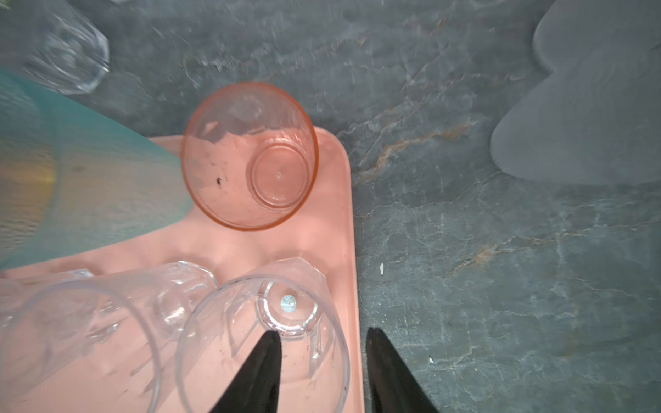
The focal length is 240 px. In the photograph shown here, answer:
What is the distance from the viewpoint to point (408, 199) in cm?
20.6

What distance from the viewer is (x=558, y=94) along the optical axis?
5.42 inches

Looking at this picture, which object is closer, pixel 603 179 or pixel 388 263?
pixel 603 179

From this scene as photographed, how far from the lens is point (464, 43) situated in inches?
8.11

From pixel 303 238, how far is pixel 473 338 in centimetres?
16.3

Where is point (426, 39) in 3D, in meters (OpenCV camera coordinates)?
(0.081, -0.134, 0.206)

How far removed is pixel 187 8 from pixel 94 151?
177 mm

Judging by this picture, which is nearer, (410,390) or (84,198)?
(410,390)

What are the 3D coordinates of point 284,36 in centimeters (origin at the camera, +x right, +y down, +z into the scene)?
(-4.0, -13.9, 20.6)

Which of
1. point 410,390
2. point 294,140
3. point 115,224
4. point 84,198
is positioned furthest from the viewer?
point 294,140

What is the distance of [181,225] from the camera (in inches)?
7.94

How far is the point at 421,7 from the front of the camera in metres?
0.21

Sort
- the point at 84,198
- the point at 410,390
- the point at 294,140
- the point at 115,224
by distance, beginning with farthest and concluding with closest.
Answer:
the point at 294,140, the point at 115,224, the point at 84,198, the point at 410,390

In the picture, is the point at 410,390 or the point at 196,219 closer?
the point at 410,390

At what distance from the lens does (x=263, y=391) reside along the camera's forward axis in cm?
7.0

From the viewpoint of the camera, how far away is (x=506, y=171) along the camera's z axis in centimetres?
20.2

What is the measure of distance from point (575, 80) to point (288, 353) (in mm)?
234

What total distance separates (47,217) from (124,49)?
0.20 m

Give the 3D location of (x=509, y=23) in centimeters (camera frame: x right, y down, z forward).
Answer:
(15.0, -14.4, 20.6)

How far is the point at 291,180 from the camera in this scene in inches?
7.88

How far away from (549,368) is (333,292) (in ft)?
0.62

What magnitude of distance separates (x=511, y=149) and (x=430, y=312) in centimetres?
13.6

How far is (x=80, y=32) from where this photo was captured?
0.669 feet
